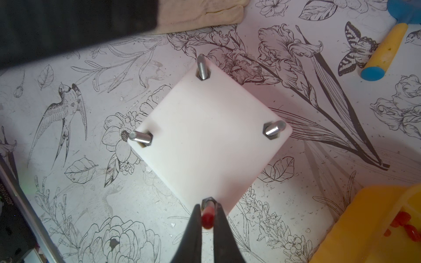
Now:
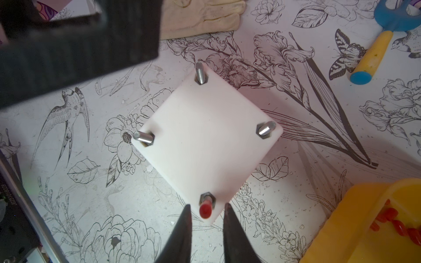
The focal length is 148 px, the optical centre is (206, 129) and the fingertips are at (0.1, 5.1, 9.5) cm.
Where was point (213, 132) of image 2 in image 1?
[215, 132]
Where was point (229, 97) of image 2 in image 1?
[233, 94]
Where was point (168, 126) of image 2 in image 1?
[168, 124]
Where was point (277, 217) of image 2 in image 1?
[281, 220]
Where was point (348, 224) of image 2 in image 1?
[359, 230]
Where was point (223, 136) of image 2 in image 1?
[227, 136]
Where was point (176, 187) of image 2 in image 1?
[175, 191]
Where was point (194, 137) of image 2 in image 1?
[195, 137]
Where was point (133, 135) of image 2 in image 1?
[129, 136]
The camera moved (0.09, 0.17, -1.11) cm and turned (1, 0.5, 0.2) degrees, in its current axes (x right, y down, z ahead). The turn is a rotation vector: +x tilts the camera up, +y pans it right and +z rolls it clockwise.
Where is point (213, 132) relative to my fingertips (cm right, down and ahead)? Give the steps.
In image 1: (215, 132)
Lens distortion: small
Corrected for the turn = (215, 132) rotated by (-1, -0.5, -0.2) degrees = (214, 135)
Disparity in y = 135 - 132 = 3 px, too small to triangulate
Estimated depth ~ 14.1 cm
Right of the camera = (x - centre x) * depth / focal length = (213 - 206) * 14.1 / 148 = 0.7 cm
Down from the camera = (y - centre y) * depth / focal length = (132 - 129) * 14.1 / 148 = 0.3 cm
Offset = (right, down, depth) - fingertips = (0.7, 0.3, 14.1) - (0.1, 5.1, 9.5) = (0.6, -4.8, 4.6) cm
Between the fingers? no
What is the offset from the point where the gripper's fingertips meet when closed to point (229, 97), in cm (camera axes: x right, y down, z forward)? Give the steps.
In image 1: (233, 94)
Lens distortion: small
Corrected for the turn = (233, 94) rotated by (-1, -0.5, -0.2) degrees = (231, 97)
Disparity in x = 231 - 229 = 2 px, too small to triangulate
Estimated depth ~ 14.6 cm
Right of the camera ~ 2.3 cm
Down from the camera ~ -2.9 cm
Offset = (right, down, depth) - fingertips = (2.3, -2.9, 14.6) - (0.1, 5.1, 9.5) = (2.2, -8.0, 5.1) cm
Between the fingers? no
